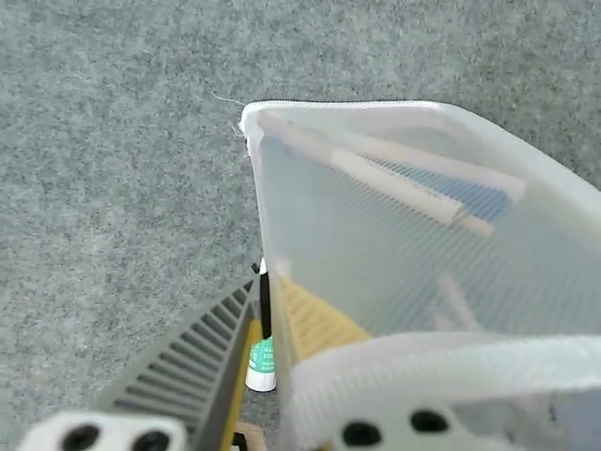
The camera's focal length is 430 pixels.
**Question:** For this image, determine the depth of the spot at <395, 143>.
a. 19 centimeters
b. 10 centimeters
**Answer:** a. 19 centimeters

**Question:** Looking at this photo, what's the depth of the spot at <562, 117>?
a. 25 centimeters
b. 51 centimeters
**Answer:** a. 25 centimeters

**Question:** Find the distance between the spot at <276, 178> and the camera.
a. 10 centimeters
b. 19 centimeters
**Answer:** b. 19 centimeters

